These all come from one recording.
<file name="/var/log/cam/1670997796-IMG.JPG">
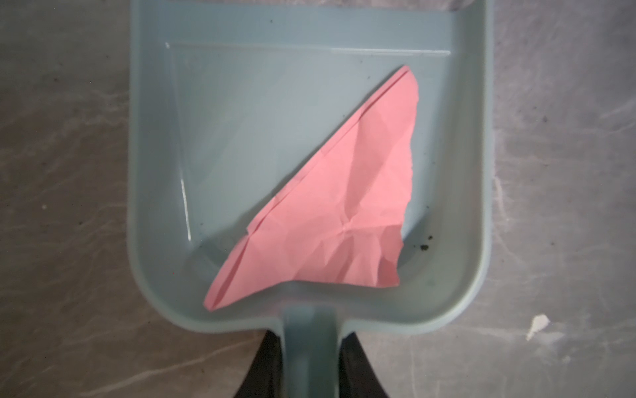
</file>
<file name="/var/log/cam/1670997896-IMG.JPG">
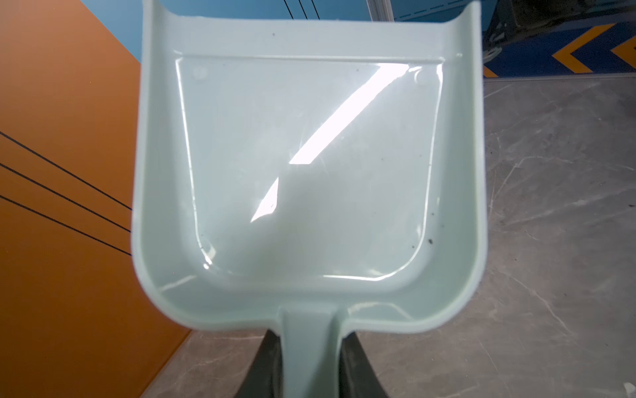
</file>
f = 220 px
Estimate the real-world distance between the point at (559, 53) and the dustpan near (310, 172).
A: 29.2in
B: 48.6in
A
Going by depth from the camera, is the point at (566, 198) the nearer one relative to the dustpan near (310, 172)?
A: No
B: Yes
A
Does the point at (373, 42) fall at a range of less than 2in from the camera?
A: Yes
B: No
B
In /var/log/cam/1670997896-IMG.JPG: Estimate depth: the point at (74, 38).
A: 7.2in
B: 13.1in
B
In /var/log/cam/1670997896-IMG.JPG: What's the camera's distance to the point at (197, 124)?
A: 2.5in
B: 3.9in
B
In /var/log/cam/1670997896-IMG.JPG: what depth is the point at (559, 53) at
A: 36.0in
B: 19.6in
B
